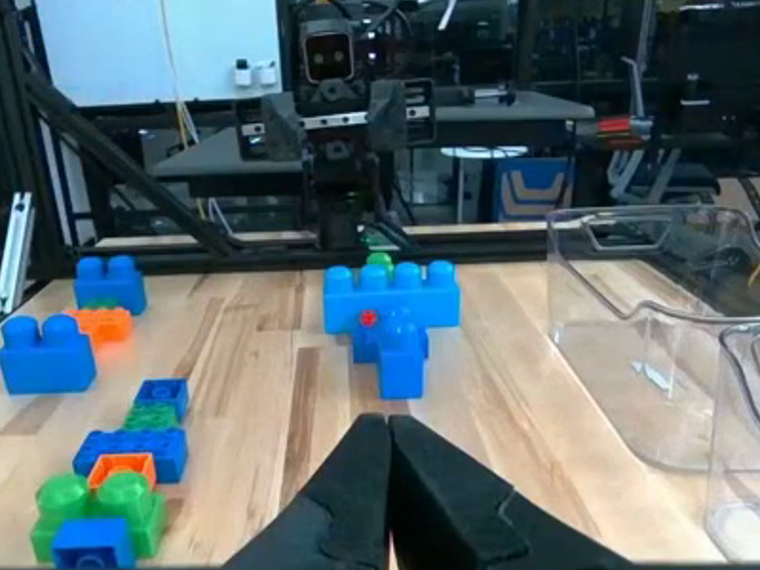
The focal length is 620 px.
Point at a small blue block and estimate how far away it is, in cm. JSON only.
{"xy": [46, 361], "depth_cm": 48.3}
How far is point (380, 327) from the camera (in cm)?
47.3
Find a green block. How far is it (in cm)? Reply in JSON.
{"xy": [147, 532], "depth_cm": 32.6}
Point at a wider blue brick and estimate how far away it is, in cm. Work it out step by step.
Location: (109, 282)
Endpoints: (75, 285), (143, 285)
Size in the image = 143 - 75 = 68 px
Real size ≈ 6.9 cm
Distance from the camera = focal length × real size / size in the image = 620 × 6.9 / 68 = 62.9 cm
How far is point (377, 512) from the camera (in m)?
0.070
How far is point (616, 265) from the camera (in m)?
0.730
